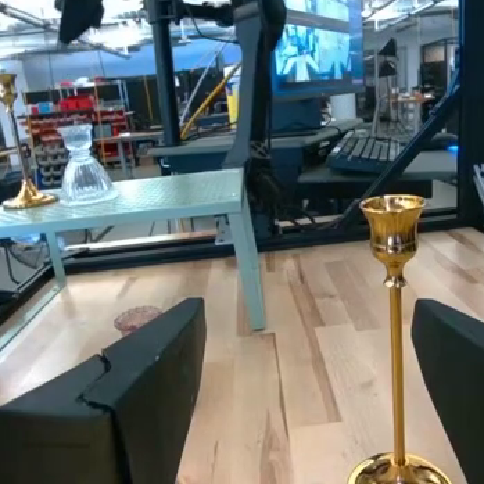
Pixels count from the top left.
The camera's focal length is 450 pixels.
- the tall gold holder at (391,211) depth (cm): 20.8
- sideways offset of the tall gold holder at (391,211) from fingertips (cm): right by 4.6
